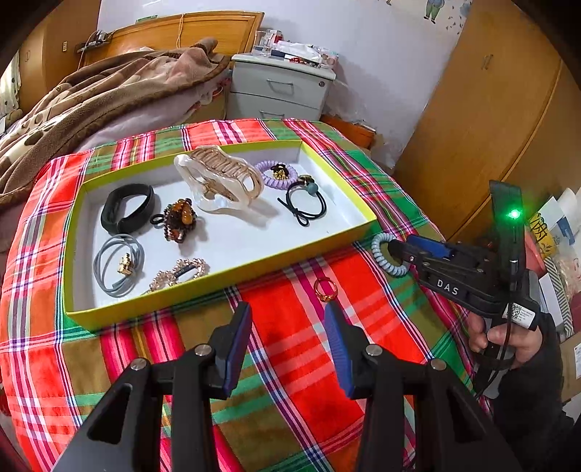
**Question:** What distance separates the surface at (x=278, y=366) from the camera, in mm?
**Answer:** 140 millimetres

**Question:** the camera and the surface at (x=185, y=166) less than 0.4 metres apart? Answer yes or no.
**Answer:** Yes

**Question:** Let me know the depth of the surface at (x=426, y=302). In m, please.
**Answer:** 0.203 metres

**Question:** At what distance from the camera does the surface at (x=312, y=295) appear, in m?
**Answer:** 0.180 metres

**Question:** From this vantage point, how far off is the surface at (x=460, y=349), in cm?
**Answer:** 17.4 centimetres

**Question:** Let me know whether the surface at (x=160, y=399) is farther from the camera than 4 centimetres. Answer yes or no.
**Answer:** Yes

